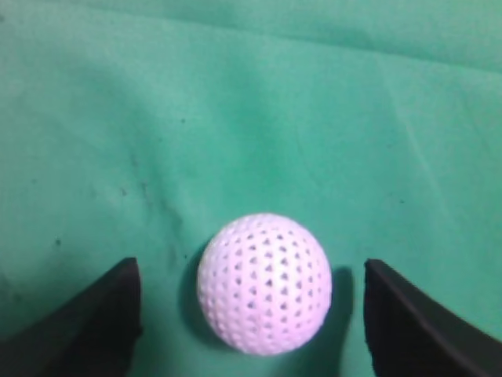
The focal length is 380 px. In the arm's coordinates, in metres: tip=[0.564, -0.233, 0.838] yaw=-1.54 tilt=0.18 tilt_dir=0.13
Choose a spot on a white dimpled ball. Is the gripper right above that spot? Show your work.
White dimpled ball: at (264, 283)
Going straight down, the gripper lands at: (249, 255)
Gap right in the image ≈ 0.004 m
Gap up in the image ≈ 0.002 m
Image right, in the arm's axes = (cos(yaw), sin(yaw)) = (cos(-1.54), sin(-1.54)) = (0.031, -1.000)
Image up, in the arm's axes = (-sin(yaw), cos(yaw)) = (1.000, 0.031)
Move = gap right × image right + gap up × image up = 0.004 × (0.031, -1.000) + 0.002 × (1.000, 0.031) = (0.002, -0.004) m
Goal = tip + move = (0.564, -0.233) + (0.002, -0.004) = (0.566, -0.237) m
Distance to move = √(0.002² + (-0.004)²) = 0.004 m
Lined up (within 0.02 m)? 0.004 < 0.02, so yes
